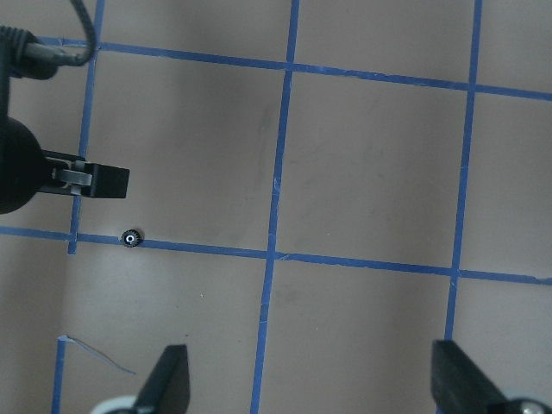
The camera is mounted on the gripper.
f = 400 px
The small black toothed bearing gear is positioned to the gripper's left.
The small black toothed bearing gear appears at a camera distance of 491mm.
